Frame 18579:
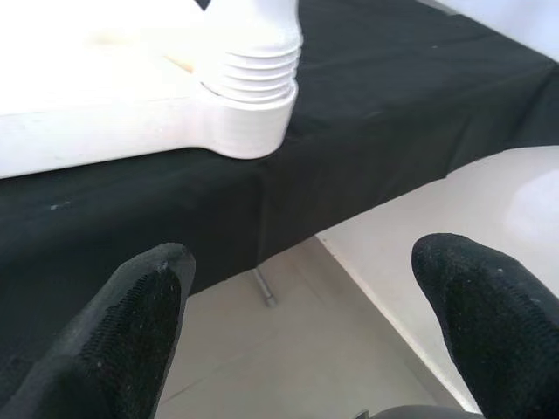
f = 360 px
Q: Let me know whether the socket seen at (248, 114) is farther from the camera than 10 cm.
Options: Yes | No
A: Yes
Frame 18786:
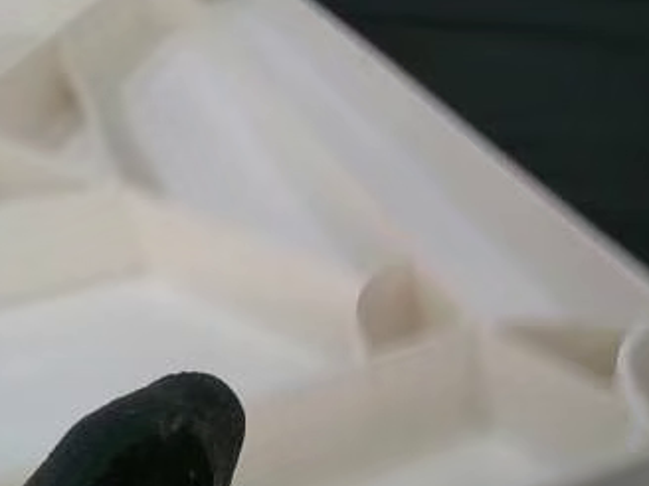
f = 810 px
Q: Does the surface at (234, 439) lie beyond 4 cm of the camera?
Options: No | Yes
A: Yes
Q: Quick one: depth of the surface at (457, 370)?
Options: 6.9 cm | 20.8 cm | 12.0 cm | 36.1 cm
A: 20.8 cm
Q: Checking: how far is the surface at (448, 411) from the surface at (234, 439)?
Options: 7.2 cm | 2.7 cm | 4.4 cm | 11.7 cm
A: 11.7 cm
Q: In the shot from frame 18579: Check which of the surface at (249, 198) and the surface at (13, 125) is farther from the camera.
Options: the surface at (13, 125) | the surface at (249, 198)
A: the surface at (249, 198)
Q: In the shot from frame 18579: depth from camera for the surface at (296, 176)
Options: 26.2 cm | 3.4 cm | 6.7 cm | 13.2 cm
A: 26.2 cm
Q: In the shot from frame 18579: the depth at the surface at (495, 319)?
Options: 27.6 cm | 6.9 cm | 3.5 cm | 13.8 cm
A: 6.9 cm
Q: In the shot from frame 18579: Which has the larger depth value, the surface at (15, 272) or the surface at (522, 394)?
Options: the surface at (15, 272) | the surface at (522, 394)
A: the surface at (15, 272)
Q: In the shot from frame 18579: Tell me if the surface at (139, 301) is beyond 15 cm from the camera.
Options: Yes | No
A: No
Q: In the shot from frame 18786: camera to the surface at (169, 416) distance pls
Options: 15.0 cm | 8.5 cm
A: 8.5 cm
